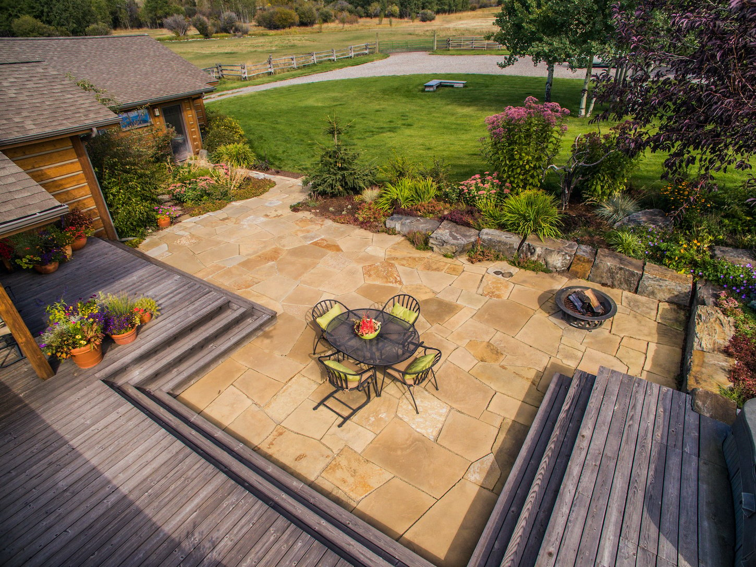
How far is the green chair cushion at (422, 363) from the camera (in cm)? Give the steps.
Edges: (404, 372), (436, 355)
Real size: about 44.6 cm
Size in pixels = sqrt((436 - 404)^2 + (372 - 355)^2) = 36 px
Focal length: about 410 px
Depth = focal length * real size / size in pixels = 410 * 44.6 / 36 = 507.9 cm
